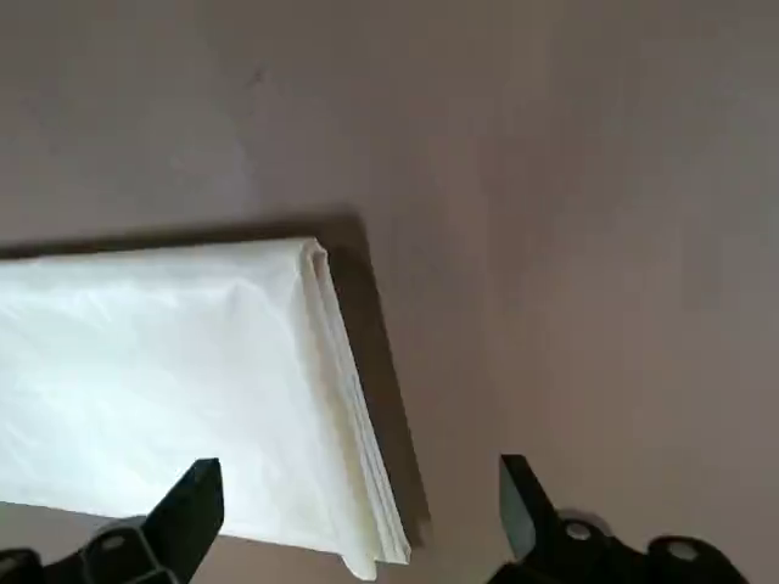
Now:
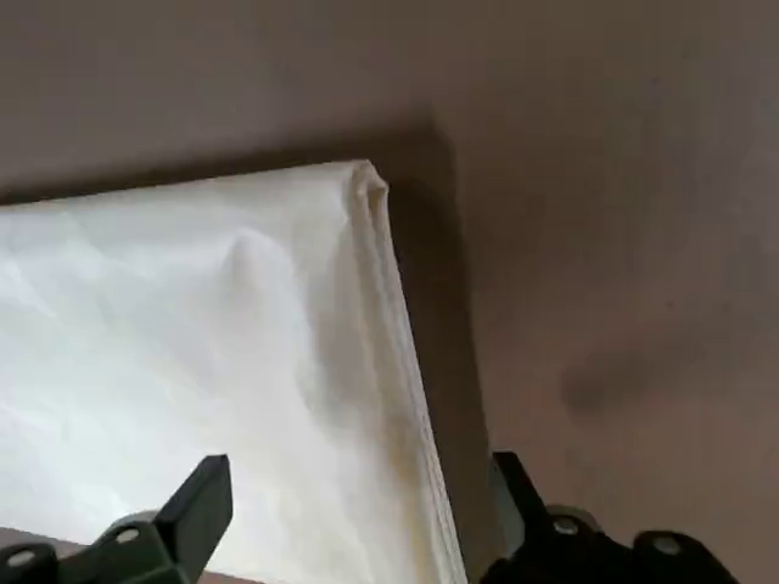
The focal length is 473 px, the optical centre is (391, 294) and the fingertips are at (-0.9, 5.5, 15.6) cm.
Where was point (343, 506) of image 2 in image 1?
[309, 464]
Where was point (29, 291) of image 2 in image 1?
[82, 313]
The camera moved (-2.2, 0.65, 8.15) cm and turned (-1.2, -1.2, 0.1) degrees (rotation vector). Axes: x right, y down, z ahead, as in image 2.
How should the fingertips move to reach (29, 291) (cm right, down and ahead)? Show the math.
Match in image 1: (82, 313)
Lens distortion: small
With the camera's turn undone = (82, 313) rotated by (1.2, 1.2, -0.1) degrees = (96, 303)
Shift in x = 96 - 29 = 67 px
Pixels from centre = 96 - 391 = -295 px
Depth = (focal length * move right - pixels from centre * move ahead) / shift = (473 * (-2.2) - (-295) * 8.15) / 67 = (-1040.6 - (-2404.25)) / 67 = 1363.65 / 67 = 20.4 cm
Right of the camera ~ -15.8 cm
Down from the camera ~ -0.1 cm
From the fingertips = (right, down, depth) - fingertips = (-15.8, -0.1, 20.4) - (-0.9, 5.5, 15.6) = (-14.9, -5.6, 4.8) cm
Between the fingers? no
